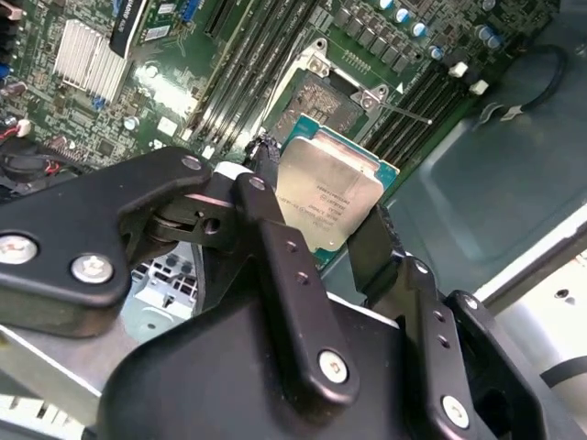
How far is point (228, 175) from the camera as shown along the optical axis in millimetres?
121

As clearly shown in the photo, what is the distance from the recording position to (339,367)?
64 millimetres

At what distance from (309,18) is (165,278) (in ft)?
0.87

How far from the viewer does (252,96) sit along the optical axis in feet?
0.89

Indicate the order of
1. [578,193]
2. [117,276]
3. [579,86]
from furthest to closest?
[579,86], [578,193], [117,276]

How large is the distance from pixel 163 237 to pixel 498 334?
102 mm

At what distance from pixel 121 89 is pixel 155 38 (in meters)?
0.07

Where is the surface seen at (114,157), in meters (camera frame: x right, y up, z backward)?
(-0.150, 0.050, -0.304)

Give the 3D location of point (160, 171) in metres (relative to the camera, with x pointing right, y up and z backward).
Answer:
(-0.035, 0.012, -0.096)

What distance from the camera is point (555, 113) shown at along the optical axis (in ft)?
0.65

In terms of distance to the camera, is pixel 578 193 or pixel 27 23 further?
pixel 27 23

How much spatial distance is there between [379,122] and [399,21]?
0.231 feet

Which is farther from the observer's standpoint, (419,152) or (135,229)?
(419,152)

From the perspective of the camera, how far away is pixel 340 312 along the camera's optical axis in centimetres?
8.9

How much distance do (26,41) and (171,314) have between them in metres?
0.23

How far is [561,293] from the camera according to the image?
34.4 centimetres

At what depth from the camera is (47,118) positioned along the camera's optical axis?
0.29 m

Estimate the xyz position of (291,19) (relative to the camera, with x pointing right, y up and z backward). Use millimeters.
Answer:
(-1, 134, -245)

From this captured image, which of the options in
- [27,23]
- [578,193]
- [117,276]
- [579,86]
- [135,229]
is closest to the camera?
[117,276]

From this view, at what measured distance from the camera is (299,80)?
265mm

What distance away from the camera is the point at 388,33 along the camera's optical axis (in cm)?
24.7

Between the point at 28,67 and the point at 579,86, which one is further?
the point at 28,67

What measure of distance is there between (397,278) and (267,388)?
72mm
